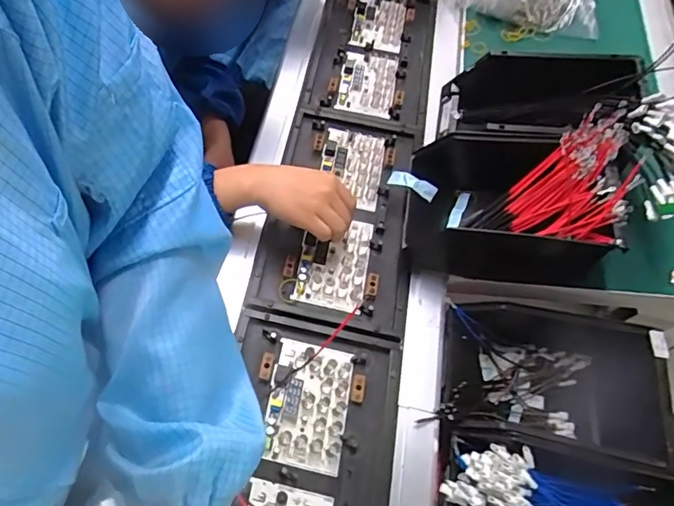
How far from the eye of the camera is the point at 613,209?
0.577 meters

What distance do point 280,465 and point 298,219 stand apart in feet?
0.900

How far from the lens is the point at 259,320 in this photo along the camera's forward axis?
1.971 ft

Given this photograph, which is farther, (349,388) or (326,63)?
(326,63)

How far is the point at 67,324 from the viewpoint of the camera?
0.228 meters

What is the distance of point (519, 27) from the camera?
90.7cm

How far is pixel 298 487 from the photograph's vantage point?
1.745ft

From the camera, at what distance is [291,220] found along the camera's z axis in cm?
58.5

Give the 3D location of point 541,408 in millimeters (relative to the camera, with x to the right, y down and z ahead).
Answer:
(261, 201, 695)

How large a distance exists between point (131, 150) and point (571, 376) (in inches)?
26.12

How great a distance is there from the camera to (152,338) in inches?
11.11

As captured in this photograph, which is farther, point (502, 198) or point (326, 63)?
point (326, 63)

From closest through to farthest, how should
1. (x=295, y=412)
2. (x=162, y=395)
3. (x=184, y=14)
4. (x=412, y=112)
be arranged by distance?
(x=162, y=395)
(x=295, y=412)
(x=184, y=14)
(x=412, y=112)

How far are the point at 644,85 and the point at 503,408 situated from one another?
456 mm

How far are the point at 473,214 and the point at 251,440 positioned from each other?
50.5 cm

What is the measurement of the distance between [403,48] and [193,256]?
0.687m

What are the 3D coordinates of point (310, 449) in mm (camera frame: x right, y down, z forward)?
(-34, 217, 553)

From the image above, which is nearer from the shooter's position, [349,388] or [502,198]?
[349,388]

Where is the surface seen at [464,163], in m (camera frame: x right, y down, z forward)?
(0.168, -0.124, 0.693)

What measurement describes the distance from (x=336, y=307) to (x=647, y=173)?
37.0cm

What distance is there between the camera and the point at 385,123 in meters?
0.784

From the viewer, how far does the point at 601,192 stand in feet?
1.966

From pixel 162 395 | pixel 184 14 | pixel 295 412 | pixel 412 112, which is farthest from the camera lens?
pixel 412 112
